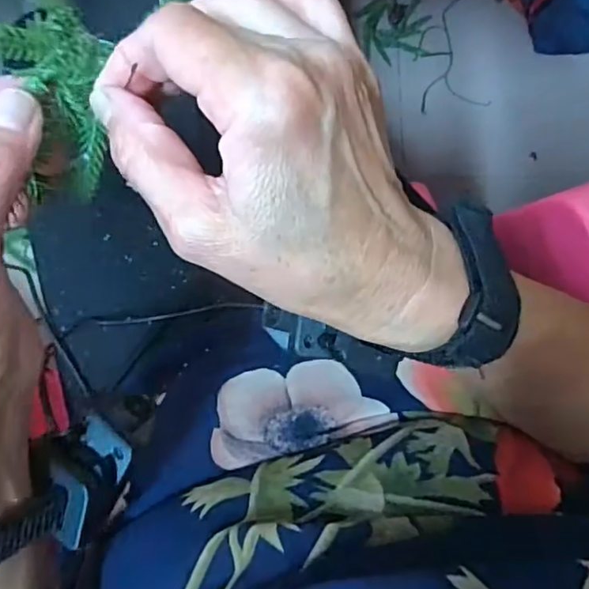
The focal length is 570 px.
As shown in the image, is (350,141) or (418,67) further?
(418,67)

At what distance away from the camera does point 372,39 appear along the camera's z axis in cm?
85.0

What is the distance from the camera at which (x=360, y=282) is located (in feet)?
0.59

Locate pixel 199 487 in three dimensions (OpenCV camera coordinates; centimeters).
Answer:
(-4.6, 9.0, 29.2)

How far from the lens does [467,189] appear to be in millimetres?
821

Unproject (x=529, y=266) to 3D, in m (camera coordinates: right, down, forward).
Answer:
(0.169, -0.023, 0.411)

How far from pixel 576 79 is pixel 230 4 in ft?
2.84

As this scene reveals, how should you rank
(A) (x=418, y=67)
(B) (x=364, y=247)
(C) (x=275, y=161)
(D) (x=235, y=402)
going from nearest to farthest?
(C) (x=275, y=161) < (B) (x=364, y=247) < (D) (x=235, y=402) < (A) (x=418, y=67)

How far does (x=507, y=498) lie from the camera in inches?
10.20

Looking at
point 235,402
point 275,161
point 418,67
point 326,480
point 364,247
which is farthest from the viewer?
point 418,67

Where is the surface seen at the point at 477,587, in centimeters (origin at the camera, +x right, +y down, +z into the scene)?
(5.8, 9.0, 19.6)

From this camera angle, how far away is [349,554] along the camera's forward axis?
0.23 meters

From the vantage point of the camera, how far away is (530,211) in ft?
1.27

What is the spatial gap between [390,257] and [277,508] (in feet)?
0.45

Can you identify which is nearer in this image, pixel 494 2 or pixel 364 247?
pixel 364 247

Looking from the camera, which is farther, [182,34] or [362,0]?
[362,0]

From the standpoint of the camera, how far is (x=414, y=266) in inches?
7.35

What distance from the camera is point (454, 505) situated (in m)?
0.25

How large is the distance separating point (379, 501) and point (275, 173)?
160mm

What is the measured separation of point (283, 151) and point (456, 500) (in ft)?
0.57

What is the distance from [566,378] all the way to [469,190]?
2.055 feet

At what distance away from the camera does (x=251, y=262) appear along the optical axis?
170 mm

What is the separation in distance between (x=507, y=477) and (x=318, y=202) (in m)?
0.17
